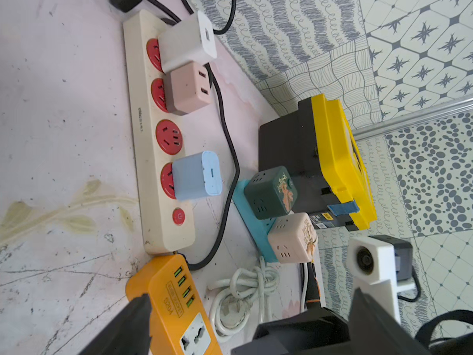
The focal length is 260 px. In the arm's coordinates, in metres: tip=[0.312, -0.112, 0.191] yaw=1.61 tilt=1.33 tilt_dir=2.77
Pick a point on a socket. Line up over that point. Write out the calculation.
Socket: pixel (167, 236)
Going straight down, the gripper lands at: (22, 334)
Error right in the image ≈ 0.074 m
Error up in the image ≈ 0.079 m
Image right, in the arm's axes = (cos(yaw), sin(yaw)) = (cos(1.61), sin(1.61)) = (-0.039, 0.999)
Image up, in the arm's axes = (-sin(yaw), cos(yaw)) = (-0.999, -0.039)
Move = error right × image right + error up × image up = 0.074 × (-0.039, 0.999) + 0.079 × (-0.999, -0.039) = (-0.082, 0.071) m
New position = tip + move = (0.312, -0.112) + (-0.082, 0.071) = (0.230, -0.041) m
Distance to move = √((-0.082)² + 0.071²) = 0.108 m
Already lined up (within 0.02 m)? 0.108 ≥ 0.02, so no
